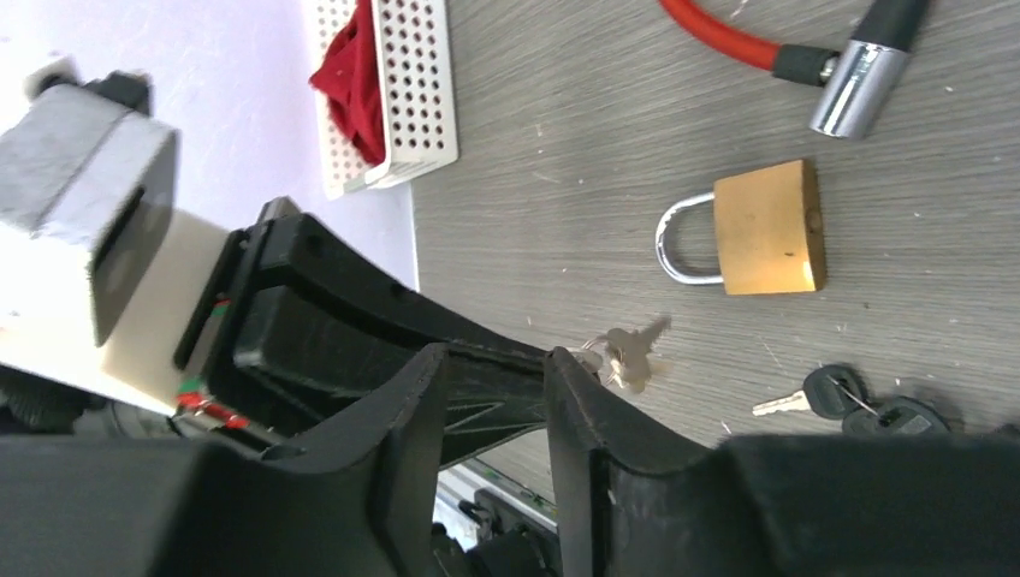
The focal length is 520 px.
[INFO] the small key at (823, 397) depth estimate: 10.5 inches.
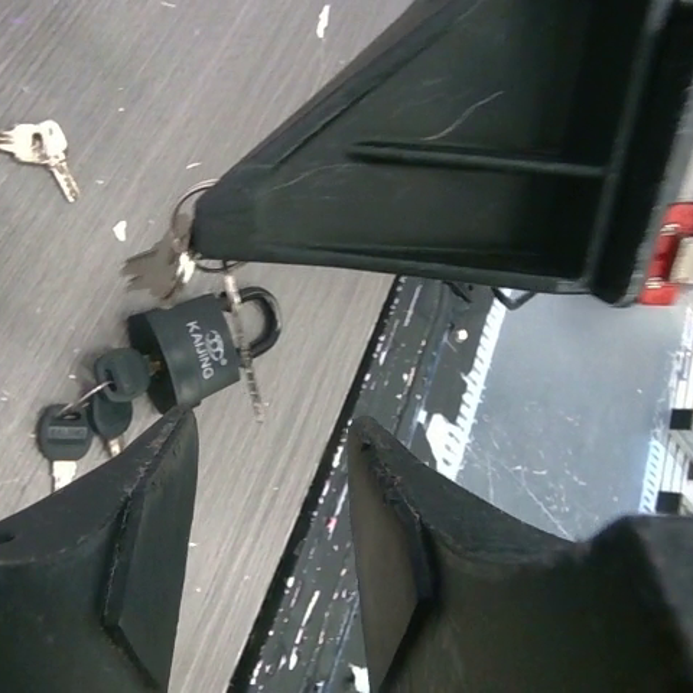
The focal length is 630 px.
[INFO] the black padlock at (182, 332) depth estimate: 12.8 inches.
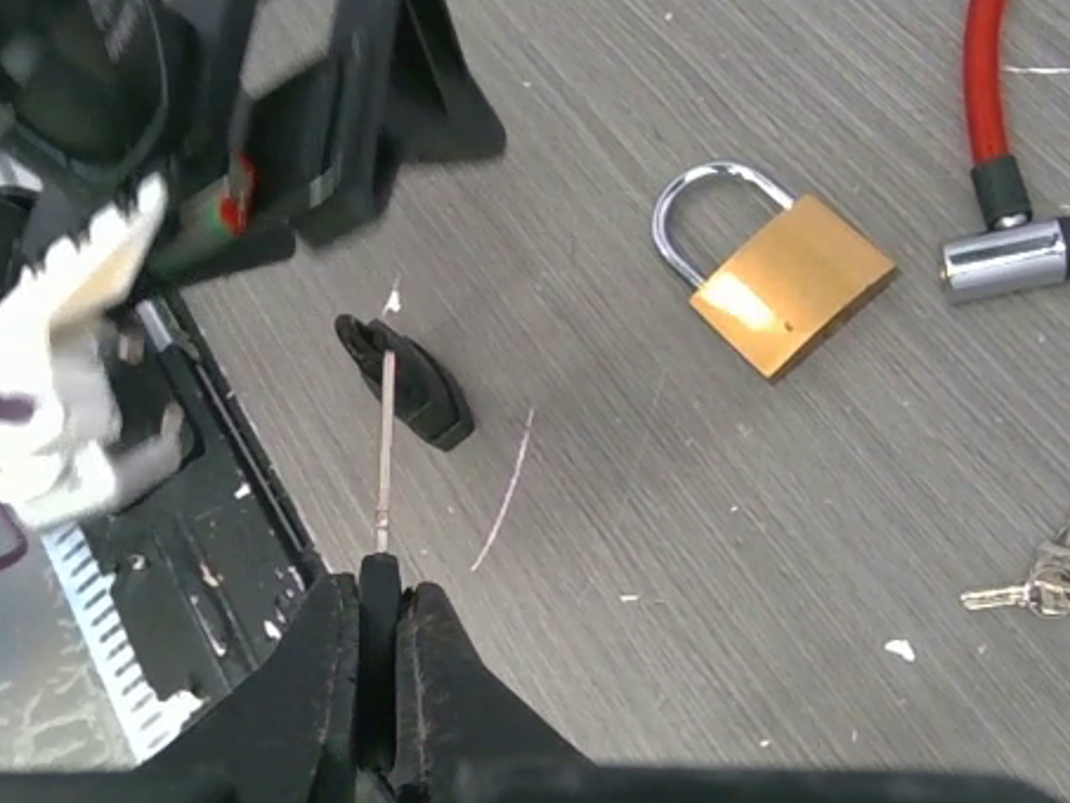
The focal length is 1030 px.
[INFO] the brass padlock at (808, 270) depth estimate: 16.5 inches.
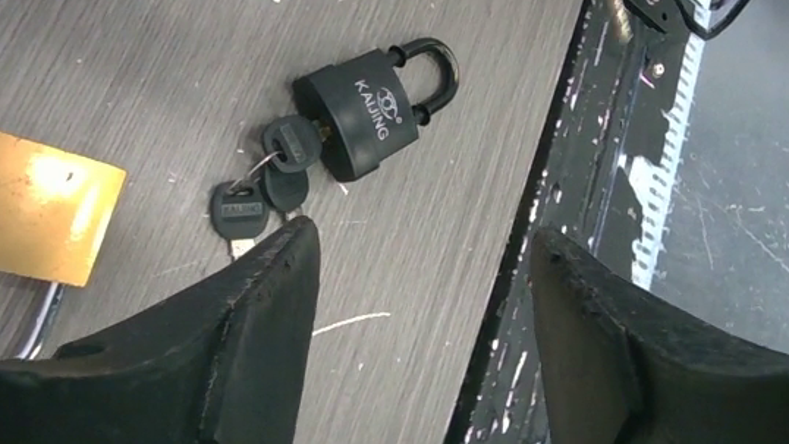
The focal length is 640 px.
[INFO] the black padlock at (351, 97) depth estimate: 12.2 inches.
